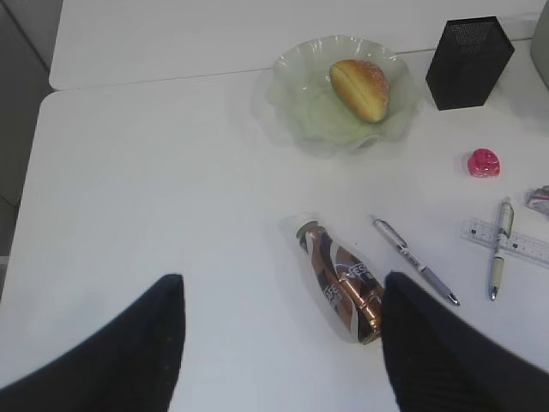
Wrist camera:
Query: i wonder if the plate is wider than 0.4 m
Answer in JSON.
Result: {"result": false}
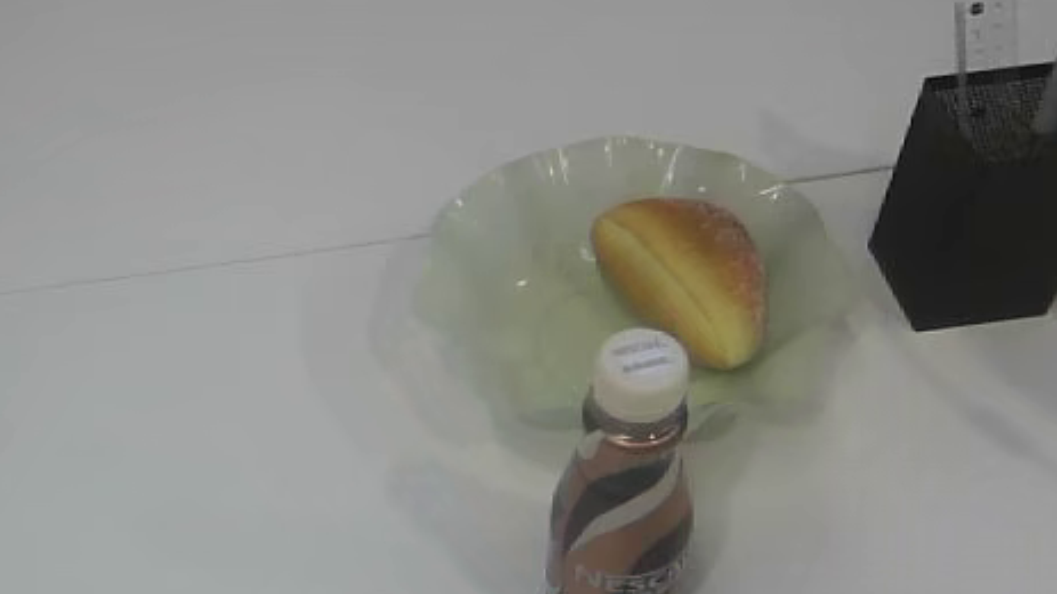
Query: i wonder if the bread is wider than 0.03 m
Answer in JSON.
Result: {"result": true}
